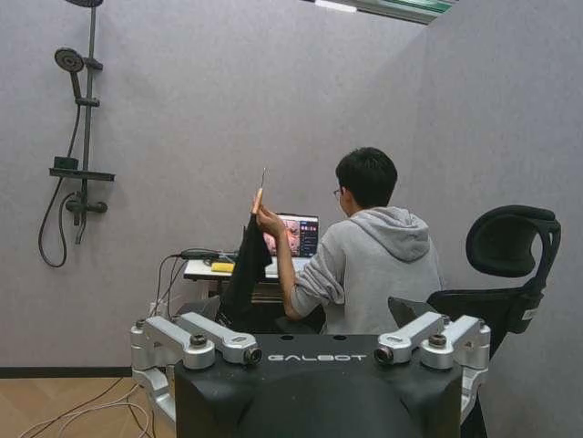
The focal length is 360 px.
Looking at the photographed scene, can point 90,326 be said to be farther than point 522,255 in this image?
Yes

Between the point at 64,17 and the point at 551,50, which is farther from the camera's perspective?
the point at 64,17

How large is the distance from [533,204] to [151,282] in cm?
183.3

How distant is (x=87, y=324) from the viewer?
6.321 feet

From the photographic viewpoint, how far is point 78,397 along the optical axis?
5.824 ft

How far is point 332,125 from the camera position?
2.06 m

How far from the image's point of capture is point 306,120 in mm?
2034

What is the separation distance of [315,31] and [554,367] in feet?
6.24

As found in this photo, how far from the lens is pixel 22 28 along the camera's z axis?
1.74 metres

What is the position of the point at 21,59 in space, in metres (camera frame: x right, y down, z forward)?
(-1.317, -0.801, 1.747)

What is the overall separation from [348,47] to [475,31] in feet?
2.14

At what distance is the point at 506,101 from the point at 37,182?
2245 millimetres

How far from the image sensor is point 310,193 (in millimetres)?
2081

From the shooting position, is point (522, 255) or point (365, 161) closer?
point (522, 255)

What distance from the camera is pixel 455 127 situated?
1.80 m

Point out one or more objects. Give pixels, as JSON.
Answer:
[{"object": "hanger", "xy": [258, 202]}]

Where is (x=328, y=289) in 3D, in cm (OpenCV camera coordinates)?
(11.7, 19.6, 103.5)

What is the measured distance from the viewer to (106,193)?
6.164ft
